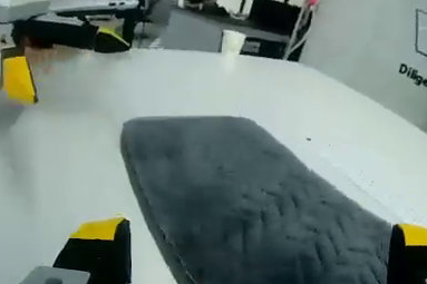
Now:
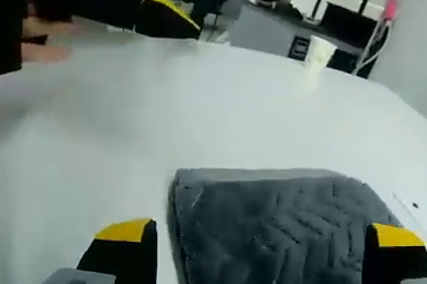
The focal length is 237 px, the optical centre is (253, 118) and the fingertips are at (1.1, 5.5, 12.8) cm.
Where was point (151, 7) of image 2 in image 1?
[102, 37]
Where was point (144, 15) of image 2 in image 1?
[97, 41]
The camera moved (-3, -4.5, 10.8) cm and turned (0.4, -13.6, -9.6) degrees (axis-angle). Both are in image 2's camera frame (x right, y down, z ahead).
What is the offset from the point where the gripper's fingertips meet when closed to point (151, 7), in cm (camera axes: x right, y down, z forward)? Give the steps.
Same point in image 1: (102, 37)
Lens distortion: too large to triangulate
Estimated depth ≈ 13.7 cm
Right of the camera ≈ -6.9 cm
Down from the camera ≈ -7.6 cm
Offset = (right, down, depth) − fingertips = (-6.9, -7.6, 13.7) − (1.1, 5.5, 12.8) = (-8.0, -13.1, 0.9) cm
Between the fingers? no
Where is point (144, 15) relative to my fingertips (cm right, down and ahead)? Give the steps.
Same point in image 1: (97, 41)
Lens distortion: too large to triangulate
Estimated depth ≈ 13.8 cm
Right of the camera ≈ -7.4 cm
Down from the camera ≈ -7.1 cm
Offset = (right, down, depth) − fingertips = (-7.4, -7.1, 13.8) − (1.1, 5.5, 12.8) = (-8.5, -12.6, 1.0) cm
Between the fingers? no
